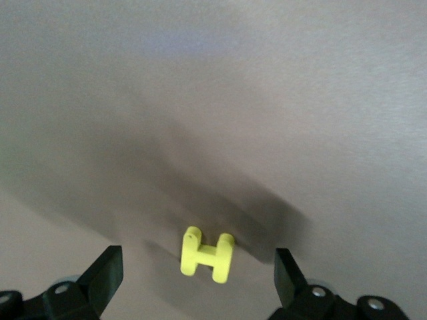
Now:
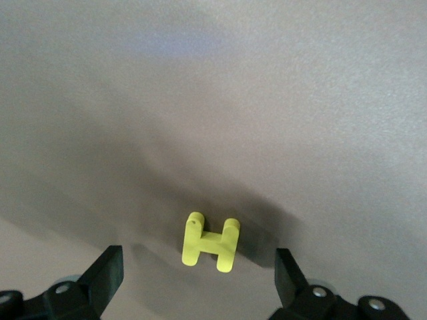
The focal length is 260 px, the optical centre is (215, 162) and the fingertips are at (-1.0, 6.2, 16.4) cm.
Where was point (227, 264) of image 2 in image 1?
[223, 275]
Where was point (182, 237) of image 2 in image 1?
[181, 248]
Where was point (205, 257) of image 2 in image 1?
[201, 268]
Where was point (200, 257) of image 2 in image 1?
[197, 268]
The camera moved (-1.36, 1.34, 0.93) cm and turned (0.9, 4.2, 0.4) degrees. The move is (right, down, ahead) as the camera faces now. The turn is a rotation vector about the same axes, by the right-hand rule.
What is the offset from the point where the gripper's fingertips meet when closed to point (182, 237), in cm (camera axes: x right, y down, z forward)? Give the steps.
In image 1: (181, 248)
Lens distortion: small
Corrected for the turn = (181, 248) rotated by (-0.9, -4.2, -0.4) degrees = (162, 254)
Shift in x = 162 − 182 = -20 px
Pixels from centre = 162 − 215 = -53 px
Depth = (focal length × move right − pixels from centre × move ahead) / shift = (260 × (-1.36) − (-53) × 0.93) / (-20) = (-353.6 − (-49.29)) / (-20) = -304.31 / (-20) = 15.2 cm
Right of the camera = (x − centre x) × depth / focal length = (182 − 215) × 15.2 / 260 = -1.9 cm
Down from the camera = (y − centre y) × depth / focal length = (237 − 162) × 15.2 / 260 = 4.4 cm
Offset = (right, down, depth) − fingertips = (-1.9, 4.4, 15.2) − (-1.0, 6.2, 16.4) = (-0.9, -1.8, -1.2) cm
Would closing now pinch that exact spot? no
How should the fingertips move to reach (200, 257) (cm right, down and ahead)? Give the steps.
In image 1: (197, 268)
Lens distortion: small
Corrected for the turn = (197, 268) rotated by (-0.9, -4.2, -0.4) degrees = (178, 274)
Shift in x = 178 − 200 = -22 px
Pixels from centre = 178 − 215 = -37 px
Depth = (focal length × move right − pixels from centre × move ahead) / shift = (260 × (-1.36) − (-37) × 0.93) / (-22) = (-353.6 − (-34.41)) / (-22) = -319.19 / (-22) = 14.5 cm
Right of the camera = (x − centre x) × depth / focal length = (200 − 215) × 14.5 / 260 = -0.8 cm
Down from the camera = (y − centre y) × depth / focal length = (257 − 162) × 14.5 / 260 = 5.3 cm
Offset = (right, down, depth) − fingertips = (-0.8, 5.3, 14.5) − (-1.0, 6.2, 16.4) = (0.2, -0.9, -1.9) cm
Would closing now pinch that exact spot? maybe
